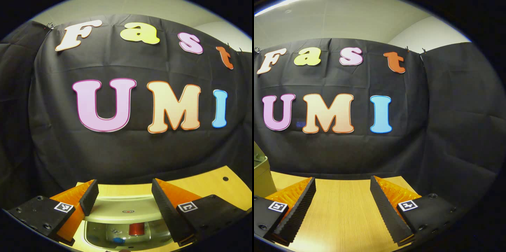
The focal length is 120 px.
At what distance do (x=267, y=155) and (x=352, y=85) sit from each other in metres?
0.874

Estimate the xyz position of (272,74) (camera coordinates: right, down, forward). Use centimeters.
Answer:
(-75.5, -51.1, 51.4)

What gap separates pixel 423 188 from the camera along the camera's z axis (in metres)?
0.916

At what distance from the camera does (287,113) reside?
0.577 metres

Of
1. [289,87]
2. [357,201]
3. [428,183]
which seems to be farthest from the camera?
[428,183]

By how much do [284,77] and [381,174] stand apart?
1.144 meters

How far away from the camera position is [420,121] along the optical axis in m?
0.958

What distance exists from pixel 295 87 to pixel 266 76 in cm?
33.1

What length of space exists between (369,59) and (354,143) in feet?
2.465

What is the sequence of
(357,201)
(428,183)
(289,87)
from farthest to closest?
(428,183) > (289,87) > (357,201)

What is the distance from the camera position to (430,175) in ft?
2.941

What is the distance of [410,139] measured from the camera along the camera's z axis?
941 mm

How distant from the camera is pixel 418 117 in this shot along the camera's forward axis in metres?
0.952

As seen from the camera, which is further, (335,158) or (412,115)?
(412,115)

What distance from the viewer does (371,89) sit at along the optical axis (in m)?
0.794

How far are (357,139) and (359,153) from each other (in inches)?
4.41

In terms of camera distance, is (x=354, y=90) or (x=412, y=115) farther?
(x=412, y=115)

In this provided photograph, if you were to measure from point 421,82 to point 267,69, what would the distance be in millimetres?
1335

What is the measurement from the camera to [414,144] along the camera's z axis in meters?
0.960

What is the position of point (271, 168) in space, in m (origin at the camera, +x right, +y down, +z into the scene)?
(-0.797, 0.362, 0.525)

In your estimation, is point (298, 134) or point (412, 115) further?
point (412, 115)

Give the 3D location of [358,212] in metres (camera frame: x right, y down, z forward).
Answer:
(-0.052, 0.417, 0.357)

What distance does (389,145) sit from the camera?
851 millimetres
